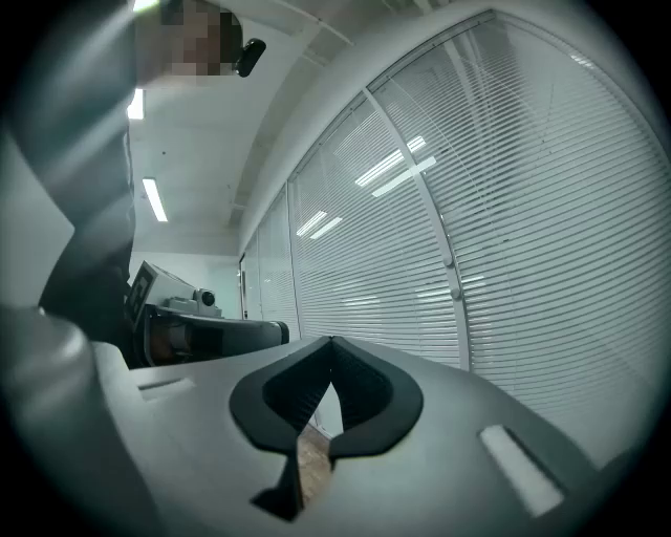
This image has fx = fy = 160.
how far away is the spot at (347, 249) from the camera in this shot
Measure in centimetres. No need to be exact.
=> 77 cm
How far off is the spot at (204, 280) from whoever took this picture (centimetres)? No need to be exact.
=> 269 cm
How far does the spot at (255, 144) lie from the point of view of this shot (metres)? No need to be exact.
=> 1.68 m
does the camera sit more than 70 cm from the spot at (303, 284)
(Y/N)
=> Y
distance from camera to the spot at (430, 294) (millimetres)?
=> 480 mm
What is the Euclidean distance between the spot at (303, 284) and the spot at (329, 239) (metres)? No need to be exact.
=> 0.39 m
